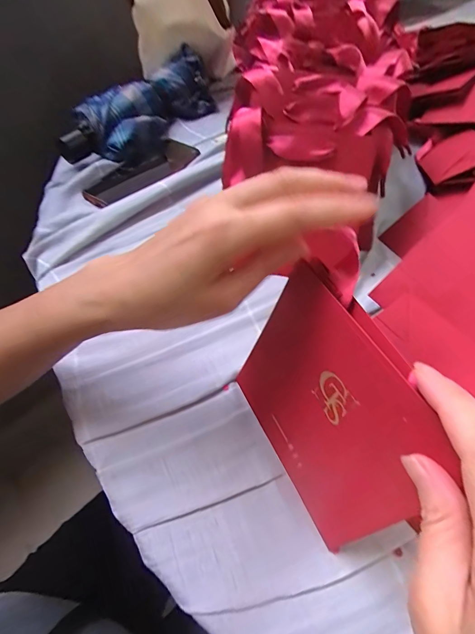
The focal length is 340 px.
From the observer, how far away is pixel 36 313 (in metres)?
0.214

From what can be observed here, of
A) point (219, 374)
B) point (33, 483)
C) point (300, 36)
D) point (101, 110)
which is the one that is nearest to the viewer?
point (219, 374)

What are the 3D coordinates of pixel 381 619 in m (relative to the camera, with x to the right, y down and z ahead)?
(0.088, 0.185, 0.207)

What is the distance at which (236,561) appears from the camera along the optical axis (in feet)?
0.741

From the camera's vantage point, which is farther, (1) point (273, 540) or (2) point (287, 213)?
(1) point (273, 540)

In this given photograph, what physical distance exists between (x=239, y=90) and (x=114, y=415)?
358mm

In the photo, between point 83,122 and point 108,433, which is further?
point 83,122

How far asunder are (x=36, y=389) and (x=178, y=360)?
3.112ft

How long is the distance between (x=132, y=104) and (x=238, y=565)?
0.557 metres

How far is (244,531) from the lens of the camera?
0.774ft

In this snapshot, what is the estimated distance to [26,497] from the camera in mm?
1057

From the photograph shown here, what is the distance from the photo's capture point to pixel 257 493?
0.248m

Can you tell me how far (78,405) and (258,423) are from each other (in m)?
0.154

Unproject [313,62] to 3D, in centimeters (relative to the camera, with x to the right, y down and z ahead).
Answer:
(8.3, -27.9, 37.0)

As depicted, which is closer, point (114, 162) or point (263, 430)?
point (263, 430)

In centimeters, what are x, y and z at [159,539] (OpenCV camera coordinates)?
(-5.4, 15.5, 23.6)

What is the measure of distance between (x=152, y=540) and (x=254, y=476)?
8.3 centimetres

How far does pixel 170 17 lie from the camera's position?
491 mm

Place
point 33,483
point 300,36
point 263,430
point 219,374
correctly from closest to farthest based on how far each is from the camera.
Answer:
1. point 263,430
2. point 219,374
3. point 300,36
4. point 33,483

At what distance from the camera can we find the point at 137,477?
258 millimetres

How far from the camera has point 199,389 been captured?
294 mm

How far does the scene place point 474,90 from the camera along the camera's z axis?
0.447 meters

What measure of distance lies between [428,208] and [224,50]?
1.530ft
